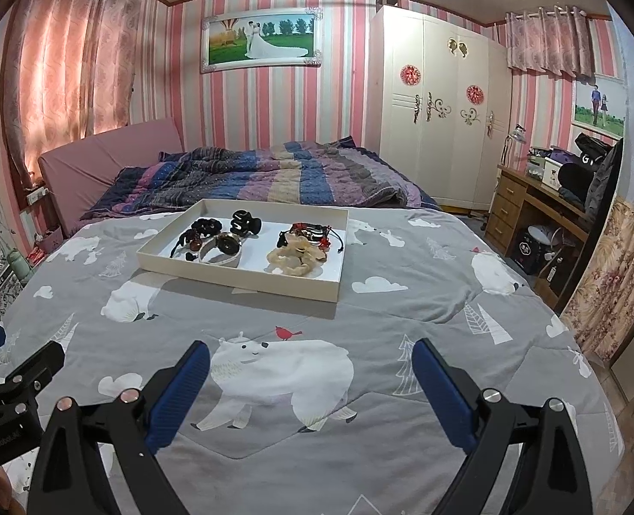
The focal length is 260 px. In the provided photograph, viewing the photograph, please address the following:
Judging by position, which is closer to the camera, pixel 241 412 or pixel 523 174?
pixel 241 412

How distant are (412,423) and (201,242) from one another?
42.6cm

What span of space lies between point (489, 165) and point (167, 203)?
3.094 metres

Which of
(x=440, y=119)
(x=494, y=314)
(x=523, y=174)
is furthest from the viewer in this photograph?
(x=440, y=119)

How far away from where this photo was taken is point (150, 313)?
0.295 m

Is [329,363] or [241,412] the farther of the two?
[329,363]

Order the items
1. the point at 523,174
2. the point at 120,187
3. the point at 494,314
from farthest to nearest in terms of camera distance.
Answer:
1. the point at 523,174
2. the point at 120,187
3. the point at 494,314

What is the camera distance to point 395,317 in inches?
12.55

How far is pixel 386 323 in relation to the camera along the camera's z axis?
311 mm

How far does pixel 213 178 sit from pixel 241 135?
1460 millimetres

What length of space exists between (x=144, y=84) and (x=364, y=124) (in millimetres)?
2475

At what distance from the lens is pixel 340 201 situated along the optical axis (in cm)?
125.7

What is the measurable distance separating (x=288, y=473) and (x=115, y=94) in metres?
2.560

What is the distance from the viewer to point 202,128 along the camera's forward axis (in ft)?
8.593

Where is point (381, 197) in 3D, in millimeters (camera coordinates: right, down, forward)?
(323, -297, 1264)

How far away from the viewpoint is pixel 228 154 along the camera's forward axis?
1794 mm

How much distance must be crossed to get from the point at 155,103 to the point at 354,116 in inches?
89.29

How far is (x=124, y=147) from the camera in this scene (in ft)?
5.351

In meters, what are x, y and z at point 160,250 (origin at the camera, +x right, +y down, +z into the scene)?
(-0.283, -0.014, 0.420)

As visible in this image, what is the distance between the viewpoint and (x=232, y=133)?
8.854 ft

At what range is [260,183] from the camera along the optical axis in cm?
147.1

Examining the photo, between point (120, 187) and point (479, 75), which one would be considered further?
point (479, 75)

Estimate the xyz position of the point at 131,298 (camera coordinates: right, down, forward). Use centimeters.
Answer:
(-27.2, 5.8, 31.5)
